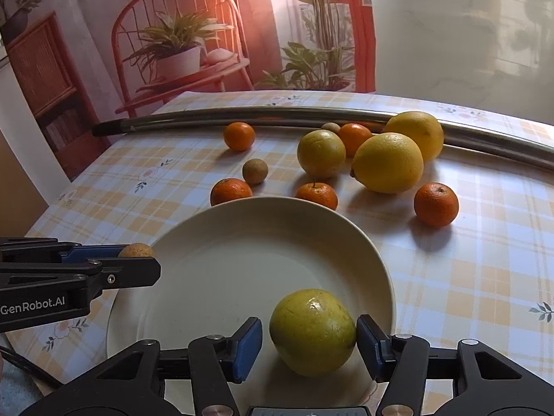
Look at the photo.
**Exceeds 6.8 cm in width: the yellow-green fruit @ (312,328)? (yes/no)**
no

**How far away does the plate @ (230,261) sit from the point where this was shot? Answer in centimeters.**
23.8

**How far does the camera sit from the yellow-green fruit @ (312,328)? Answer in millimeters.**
131

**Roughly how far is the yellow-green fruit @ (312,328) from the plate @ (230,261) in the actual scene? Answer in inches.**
5.0

